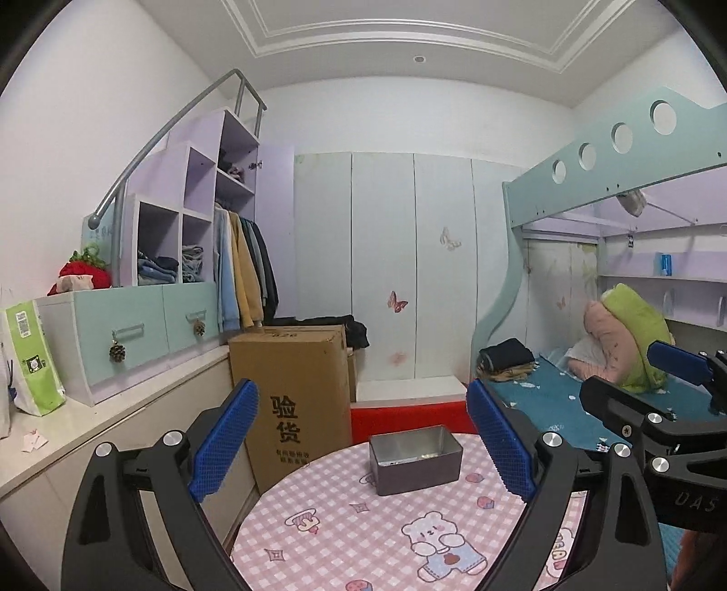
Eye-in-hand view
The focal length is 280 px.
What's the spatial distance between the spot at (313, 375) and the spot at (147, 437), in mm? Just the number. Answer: 637
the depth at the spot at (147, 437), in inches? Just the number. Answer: 20.4
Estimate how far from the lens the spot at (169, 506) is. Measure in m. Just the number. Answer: 0.044
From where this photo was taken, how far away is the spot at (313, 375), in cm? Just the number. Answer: 101.6
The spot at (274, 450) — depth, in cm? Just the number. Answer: 106.1
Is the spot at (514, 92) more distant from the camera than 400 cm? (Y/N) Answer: N.
